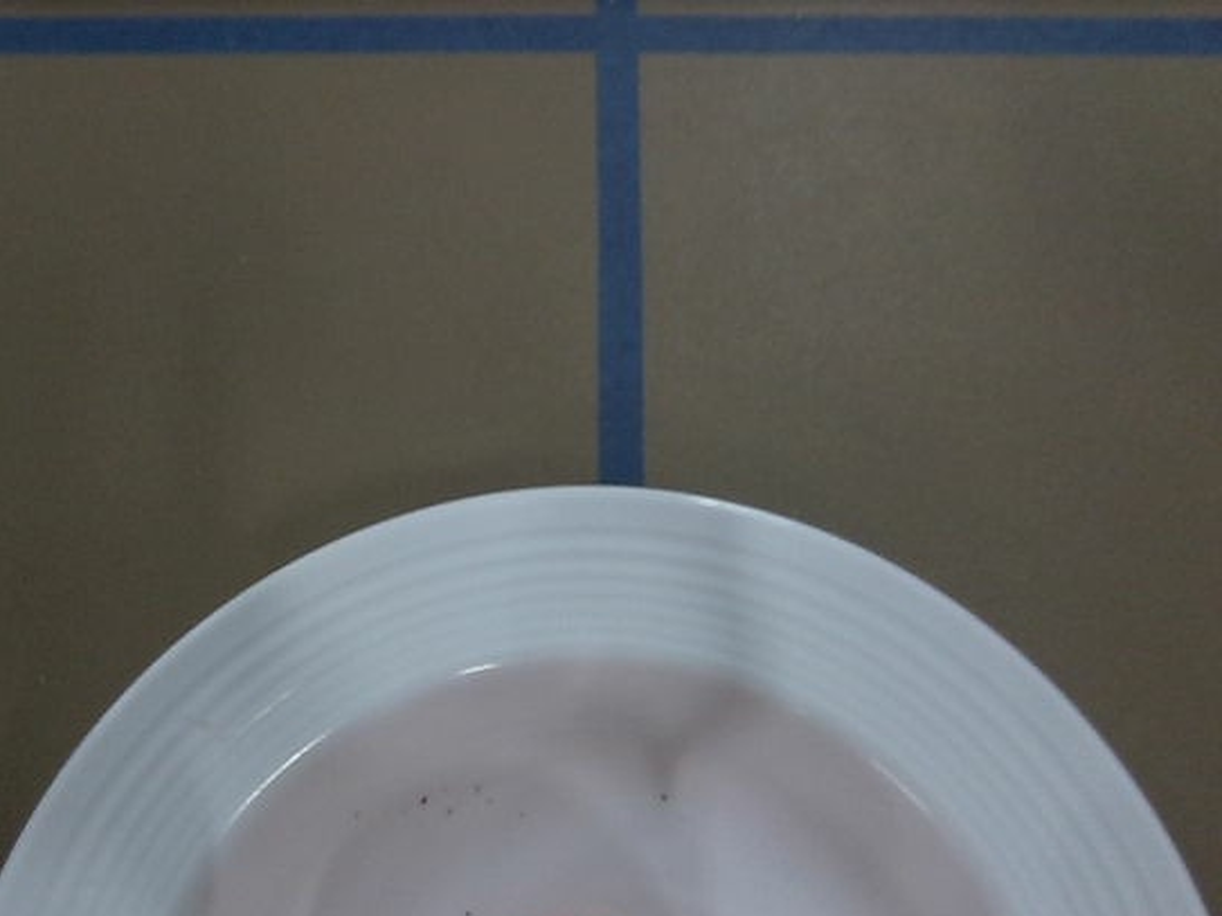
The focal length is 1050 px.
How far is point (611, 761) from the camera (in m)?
0.205
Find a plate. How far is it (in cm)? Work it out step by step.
Position in the image: (678, 721)
Edge pixels: (55, 784), (1130, 784)
Size in the image = 1130 - 55 = 1075 px
Actual size ≈ 19.2 cm
Depth = focal length × actual size / size in the image = 1050 × 19.2 / 1075 = 18.8 cm
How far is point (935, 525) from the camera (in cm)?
22.5
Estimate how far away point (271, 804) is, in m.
0.193
